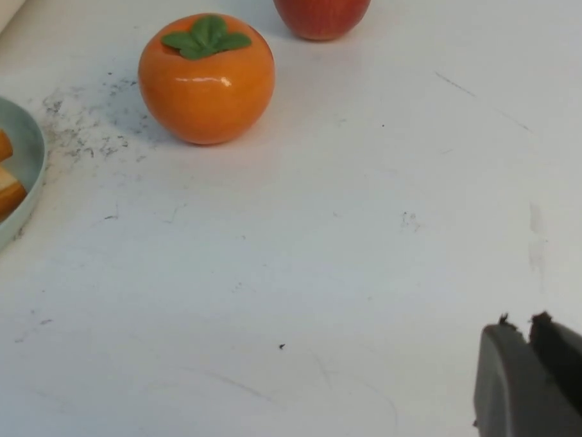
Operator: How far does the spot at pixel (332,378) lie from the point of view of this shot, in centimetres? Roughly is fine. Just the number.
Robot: 24
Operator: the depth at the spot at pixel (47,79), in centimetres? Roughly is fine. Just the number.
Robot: 43
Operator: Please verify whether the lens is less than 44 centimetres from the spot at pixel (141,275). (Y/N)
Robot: Y
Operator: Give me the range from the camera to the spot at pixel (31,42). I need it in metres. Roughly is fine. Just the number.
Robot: 0.47
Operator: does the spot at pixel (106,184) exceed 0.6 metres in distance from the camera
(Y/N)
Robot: N
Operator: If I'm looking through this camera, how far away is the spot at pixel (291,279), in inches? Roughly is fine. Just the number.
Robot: 11
